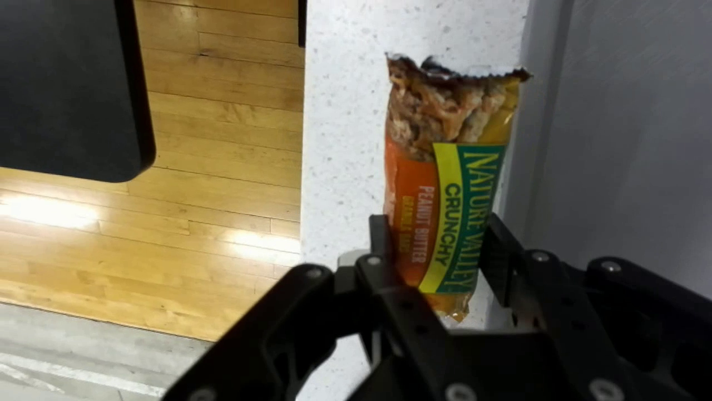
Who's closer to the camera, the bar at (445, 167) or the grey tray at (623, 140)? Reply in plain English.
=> The bar is closer to the camera.
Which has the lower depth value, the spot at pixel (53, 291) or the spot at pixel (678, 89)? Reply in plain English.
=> Going with the spot at pixel (678, 89).
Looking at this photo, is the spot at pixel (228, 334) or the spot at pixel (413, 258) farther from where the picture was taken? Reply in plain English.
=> the spot at pixel (413, 258)
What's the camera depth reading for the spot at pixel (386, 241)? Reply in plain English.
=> The camera is 0.142 meters from the spot at pixel (386, 241).
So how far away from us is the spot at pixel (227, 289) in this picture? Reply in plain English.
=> Approximately 1.440 meters.
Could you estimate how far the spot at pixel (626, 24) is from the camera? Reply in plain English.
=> Roughly 0.169 meters from the viewpoint.
